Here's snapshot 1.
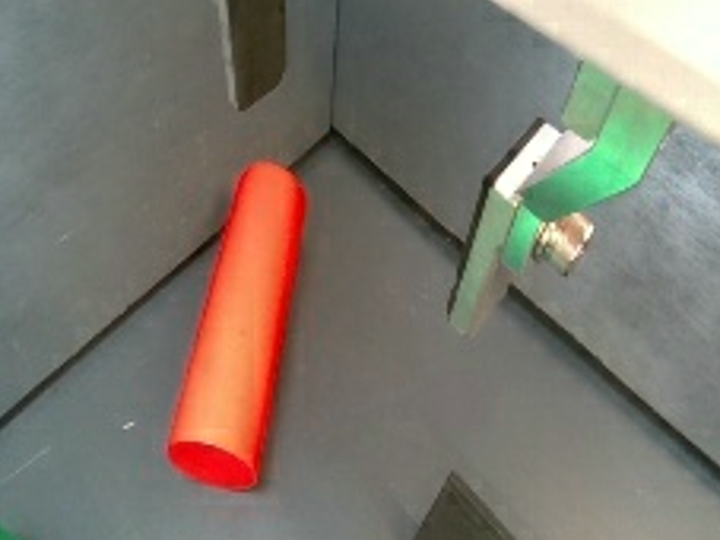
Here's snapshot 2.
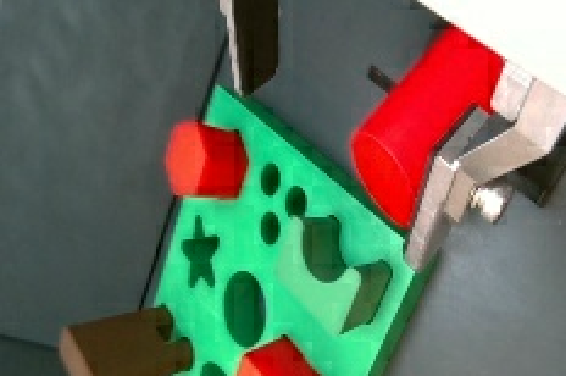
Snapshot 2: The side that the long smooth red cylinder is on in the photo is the right.
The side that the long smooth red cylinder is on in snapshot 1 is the left.
